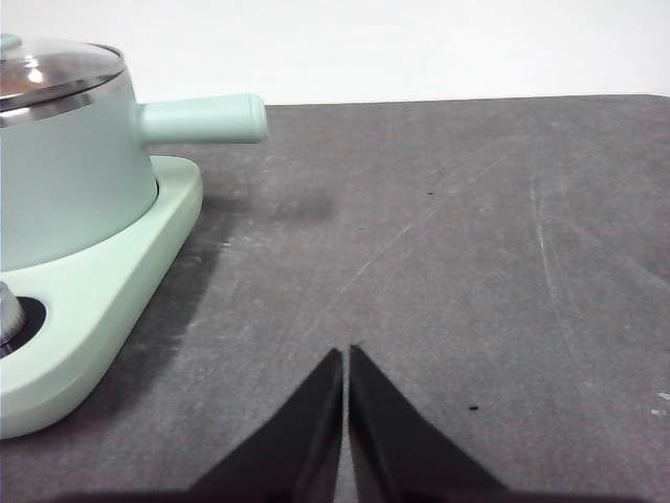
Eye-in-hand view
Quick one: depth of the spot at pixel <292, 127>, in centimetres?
Maybe 61.5 cm.

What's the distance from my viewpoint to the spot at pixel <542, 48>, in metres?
It's roughly 0.634 m from the lens.

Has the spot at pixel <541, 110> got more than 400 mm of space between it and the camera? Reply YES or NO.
YES

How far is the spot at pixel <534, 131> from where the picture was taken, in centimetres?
The camera is 56.9 cm from the spot at pixel <534, 131>.

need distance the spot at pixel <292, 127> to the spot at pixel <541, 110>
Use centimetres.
33.1 cm

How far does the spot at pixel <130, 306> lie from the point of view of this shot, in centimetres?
The camera is 26.3 cm from the spot at pixel <130, 306>.

